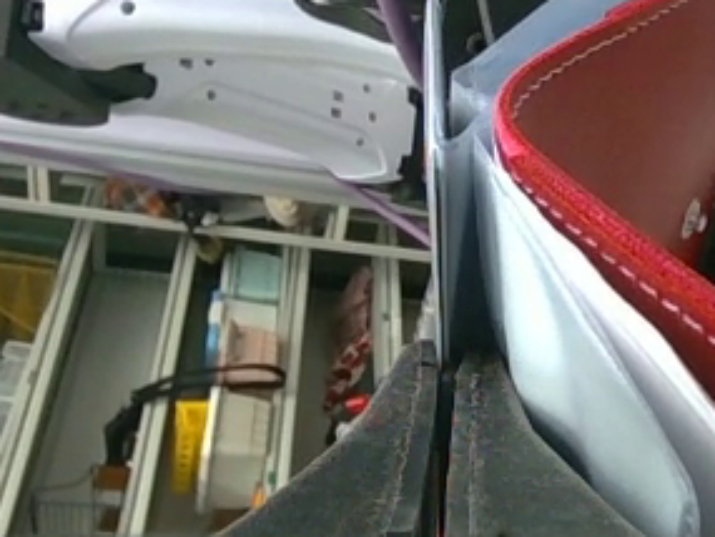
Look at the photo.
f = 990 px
Query: The point at [513, 415] and the point at [274, 523]: distance, in centimeters? Leave out the unit.
Result: 3.6
Query: how far away is the point at [257, 151] from the camera in this shot
Report lengths in centimeters. Leave out the unit.
Result: 96.1
Query: depth from camera for the point at [274, 523]
Report lengths in centimeters. Leave out the unit.
Result: 8.5
Query: Given 6 centimeters, is the point at [513, 415] nearer the camera than that?
Result: no
Query: Need depth of the point at [99, 505] from the camera. Report lengths in centimeters. Leave out the unit.
Result: 252.1
Query: Could you work out the distance between the point at [257, 151] and the point at [99, 505], in centimeters? Leave out the unit.
Result: 178.4
Query: The point at [81, 53] is how far from the camera, in centimeters? Leave out the unit.
Result: 44.2
Query: What depth would a depth sensor at the camera report for the point at [219, 355], in centimeters? Leave out the unit.
Result: 278.1
